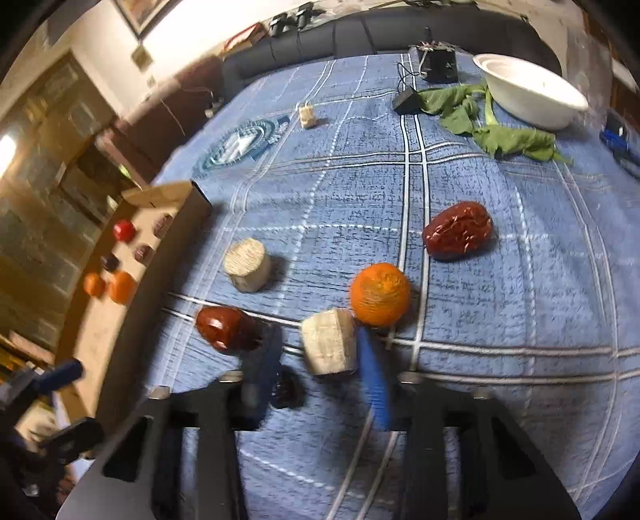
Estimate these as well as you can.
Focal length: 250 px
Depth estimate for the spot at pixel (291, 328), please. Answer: Around 14 centimeters
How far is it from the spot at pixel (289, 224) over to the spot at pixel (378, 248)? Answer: Around 7 centimeters
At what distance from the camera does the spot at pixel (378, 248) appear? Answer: Around 15 centimeters
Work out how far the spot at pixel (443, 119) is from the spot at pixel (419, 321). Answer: Around 20 centimeters
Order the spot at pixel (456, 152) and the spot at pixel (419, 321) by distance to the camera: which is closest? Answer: The spot at pixel (419, 321)
